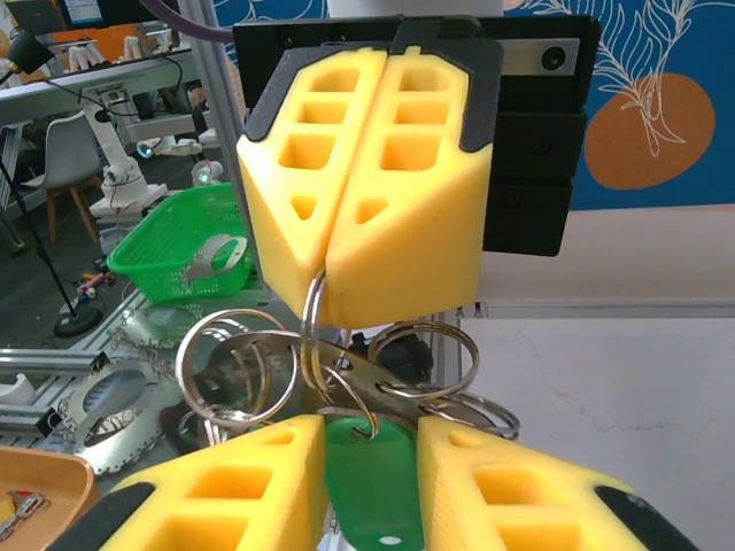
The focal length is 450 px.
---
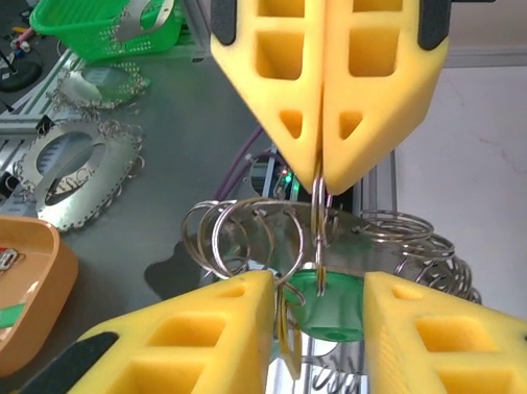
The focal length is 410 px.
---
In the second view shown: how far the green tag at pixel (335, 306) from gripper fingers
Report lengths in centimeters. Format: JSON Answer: {"estimate_cm": 2}
